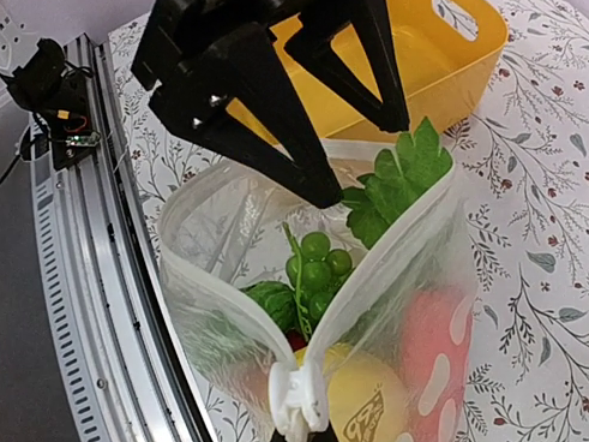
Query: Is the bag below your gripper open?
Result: Yes, the top of the bag is open.
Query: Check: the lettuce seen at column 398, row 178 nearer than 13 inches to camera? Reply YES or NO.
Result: YES.
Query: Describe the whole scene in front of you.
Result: A black gripper reaches over an open, translucent zip bag holding green grapes, leafy greens, and yellow and red items. Behind it is a yellow container on a white surface patterned with leaves and branches. A metal rail with some black hardware and wiring runs along the left side.
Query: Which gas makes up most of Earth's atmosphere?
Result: Nitrogen
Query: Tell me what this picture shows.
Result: It shows a black gripper above an open translucent bag of toy-like fruit and greens, on a leaf-patterned surface.
